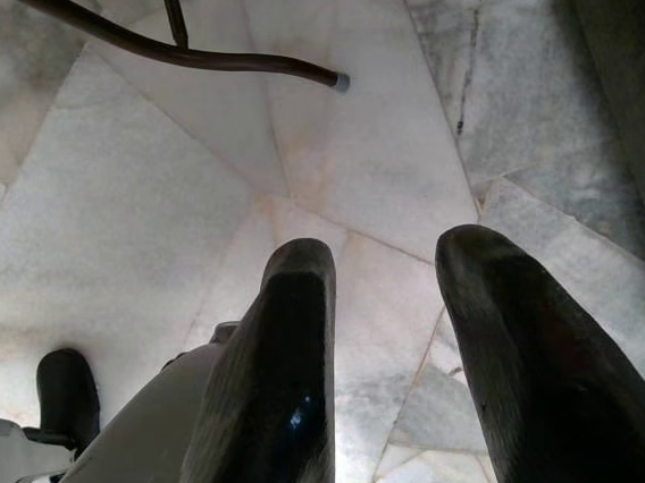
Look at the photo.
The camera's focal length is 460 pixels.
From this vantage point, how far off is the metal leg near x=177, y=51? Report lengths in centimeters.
52.3 cm.

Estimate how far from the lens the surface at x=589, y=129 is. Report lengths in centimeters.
68.4 cm.

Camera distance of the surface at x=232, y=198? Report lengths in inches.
26.2 in.

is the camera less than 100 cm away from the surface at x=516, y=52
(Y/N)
Y.

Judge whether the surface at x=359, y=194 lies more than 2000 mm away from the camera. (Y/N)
N.

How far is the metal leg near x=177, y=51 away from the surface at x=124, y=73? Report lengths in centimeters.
20.4 cm.

